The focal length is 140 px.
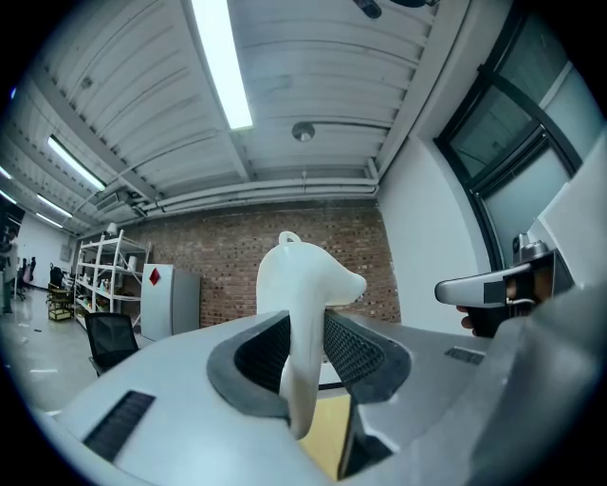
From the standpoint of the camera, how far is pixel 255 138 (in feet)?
4.452

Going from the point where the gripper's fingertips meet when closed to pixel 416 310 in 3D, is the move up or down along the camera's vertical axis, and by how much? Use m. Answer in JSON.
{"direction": "down", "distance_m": 0.725}

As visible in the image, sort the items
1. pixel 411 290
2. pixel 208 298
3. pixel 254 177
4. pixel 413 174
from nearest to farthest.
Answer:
pixel 413 174 < pixel 411 290 < pixel 208 298 < pixel 254 177

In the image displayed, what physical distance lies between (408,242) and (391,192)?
704 mm

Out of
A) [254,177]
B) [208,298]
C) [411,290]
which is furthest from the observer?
[254,177]

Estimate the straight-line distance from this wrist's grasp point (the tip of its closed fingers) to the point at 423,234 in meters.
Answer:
1.603

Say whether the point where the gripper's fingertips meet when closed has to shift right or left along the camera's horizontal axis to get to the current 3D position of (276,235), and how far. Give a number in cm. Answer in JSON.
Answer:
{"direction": "left", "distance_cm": 40.3}

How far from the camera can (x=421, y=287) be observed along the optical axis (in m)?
1.230

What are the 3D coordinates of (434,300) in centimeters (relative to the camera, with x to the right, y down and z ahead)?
(121.8, 56.6, 103.3)

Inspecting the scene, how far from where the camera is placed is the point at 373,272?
5.657 feet

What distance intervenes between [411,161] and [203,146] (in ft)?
7.757

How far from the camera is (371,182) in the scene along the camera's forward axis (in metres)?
1.636

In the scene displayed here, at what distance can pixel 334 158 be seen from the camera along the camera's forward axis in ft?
5.715

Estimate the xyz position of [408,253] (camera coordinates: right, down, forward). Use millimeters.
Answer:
(1177, 151, 1455)

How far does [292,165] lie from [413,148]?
147.3 centimetres

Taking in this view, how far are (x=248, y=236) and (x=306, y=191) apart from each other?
970 mm

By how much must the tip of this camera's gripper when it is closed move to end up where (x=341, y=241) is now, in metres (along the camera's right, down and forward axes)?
(0.457, -0.045, 1.741)

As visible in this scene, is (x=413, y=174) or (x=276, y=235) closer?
(x=413, y=174)

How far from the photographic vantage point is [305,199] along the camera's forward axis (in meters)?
2.007

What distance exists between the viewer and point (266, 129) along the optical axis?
127.2cm

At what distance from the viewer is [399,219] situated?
1.584 m

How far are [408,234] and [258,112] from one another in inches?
80.63

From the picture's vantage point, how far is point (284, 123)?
1232 mm

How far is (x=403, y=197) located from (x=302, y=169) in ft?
4.517

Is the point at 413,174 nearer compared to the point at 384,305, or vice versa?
the point at 413,174

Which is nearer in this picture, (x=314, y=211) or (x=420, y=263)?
(x=420, y=263)

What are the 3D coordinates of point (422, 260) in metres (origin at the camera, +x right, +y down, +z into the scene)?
(1.186, 0.201, 1.228)
